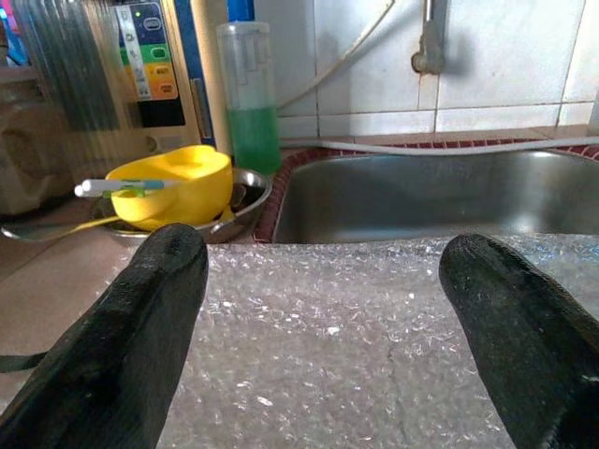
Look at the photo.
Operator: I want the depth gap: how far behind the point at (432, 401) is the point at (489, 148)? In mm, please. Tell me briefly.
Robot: 380mm farther.
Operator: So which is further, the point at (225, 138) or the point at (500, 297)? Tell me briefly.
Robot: The point at (225, 138), I'd say.
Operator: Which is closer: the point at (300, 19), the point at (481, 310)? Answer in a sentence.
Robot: I'd say the point at (481, 310).
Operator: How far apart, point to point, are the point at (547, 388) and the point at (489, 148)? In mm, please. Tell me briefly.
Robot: Roughly 543mm.
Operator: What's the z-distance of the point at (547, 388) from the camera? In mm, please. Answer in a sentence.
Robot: The camera is 63mm from the point at (547, 388).
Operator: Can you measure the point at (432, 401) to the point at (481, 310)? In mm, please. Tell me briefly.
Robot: Around 93mm.
